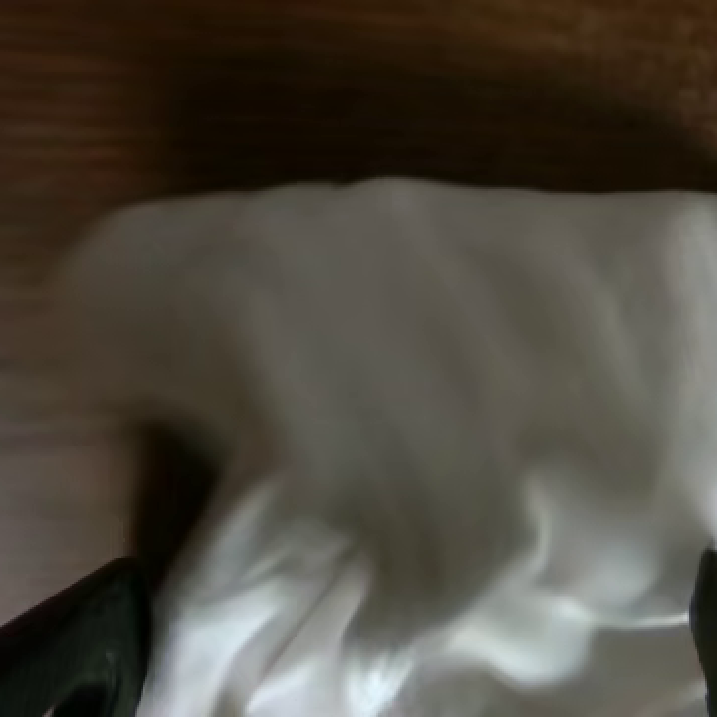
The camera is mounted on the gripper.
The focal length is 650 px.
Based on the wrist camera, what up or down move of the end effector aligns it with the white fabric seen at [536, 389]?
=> Up 2.8 cm
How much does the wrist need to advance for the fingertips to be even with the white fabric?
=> Approximately 0.9 cm
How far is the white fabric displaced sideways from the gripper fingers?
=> Right 1.6 cm
